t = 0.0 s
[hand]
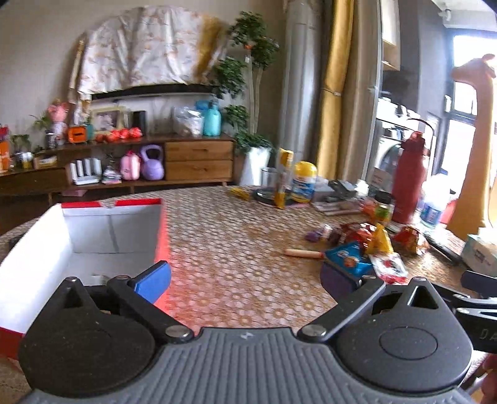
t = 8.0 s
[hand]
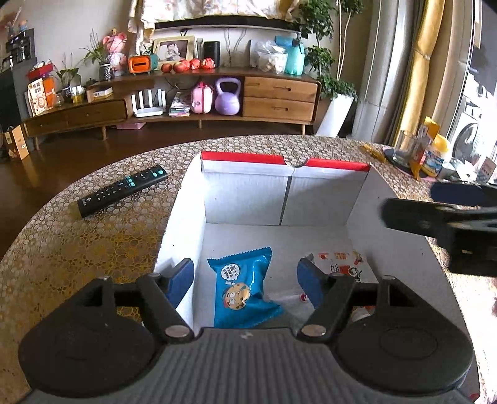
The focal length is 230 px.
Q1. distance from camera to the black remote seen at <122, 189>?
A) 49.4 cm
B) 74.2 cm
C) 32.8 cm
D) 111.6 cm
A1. C

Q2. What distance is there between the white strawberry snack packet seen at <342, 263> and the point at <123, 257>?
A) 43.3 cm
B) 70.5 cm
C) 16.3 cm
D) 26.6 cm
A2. D

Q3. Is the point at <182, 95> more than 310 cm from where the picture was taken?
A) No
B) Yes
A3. A

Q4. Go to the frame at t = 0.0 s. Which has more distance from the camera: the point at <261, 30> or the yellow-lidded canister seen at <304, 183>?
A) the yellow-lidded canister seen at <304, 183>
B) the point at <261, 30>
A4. B

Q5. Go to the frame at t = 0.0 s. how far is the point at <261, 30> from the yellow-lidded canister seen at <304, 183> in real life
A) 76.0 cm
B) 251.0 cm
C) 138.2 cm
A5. C

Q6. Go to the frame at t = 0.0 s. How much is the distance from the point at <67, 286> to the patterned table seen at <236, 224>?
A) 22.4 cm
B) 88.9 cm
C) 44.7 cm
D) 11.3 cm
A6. C

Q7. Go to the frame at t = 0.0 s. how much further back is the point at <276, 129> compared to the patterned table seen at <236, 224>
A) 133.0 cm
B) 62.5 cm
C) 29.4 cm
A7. A

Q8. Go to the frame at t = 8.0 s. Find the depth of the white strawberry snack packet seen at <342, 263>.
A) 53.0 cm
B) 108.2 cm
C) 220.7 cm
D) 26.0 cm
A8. D

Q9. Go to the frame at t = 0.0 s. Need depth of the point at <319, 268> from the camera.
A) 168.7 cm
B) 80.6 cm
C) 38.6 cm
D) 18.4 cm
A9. C

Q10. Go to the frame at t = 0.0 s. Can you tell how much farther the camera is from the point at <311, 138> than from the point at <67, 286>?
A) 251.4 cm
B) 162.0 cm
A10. B

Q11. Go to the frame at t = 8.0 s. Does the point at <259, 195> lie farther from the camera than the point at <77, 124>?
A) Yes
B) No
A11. B

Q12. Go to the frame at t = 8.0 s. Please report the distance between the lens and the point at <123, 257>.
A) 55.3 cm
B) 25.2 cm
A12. B

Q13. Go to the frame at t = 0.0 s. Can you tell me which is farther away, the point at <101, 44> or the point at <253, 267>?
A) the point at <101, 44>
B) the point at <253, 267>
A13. A

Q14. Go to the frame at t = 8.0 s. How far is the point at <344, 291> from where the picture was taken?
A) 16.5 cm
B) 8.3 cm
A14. B

